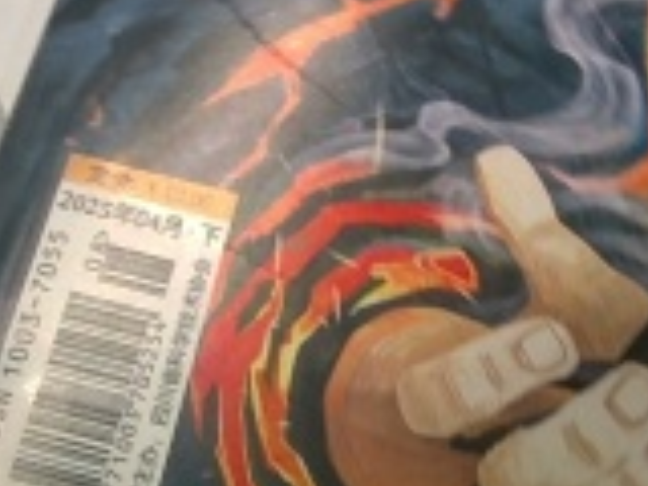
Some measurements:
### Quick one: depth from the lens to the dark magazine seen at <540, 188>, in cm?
About 10.3 centimetres from the camera.

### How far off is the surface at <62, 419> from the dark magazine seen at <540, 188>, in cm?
Around 5.9 centimetres.

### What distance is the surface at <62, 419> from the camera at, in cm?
8.8 centimetres.

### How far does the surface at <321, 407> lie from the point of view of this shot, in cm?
Close to 9.2 centimetres.

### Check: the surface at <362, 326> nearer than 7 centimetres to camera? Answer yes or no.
no

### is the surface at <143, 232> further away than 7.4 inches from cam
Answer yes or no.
no

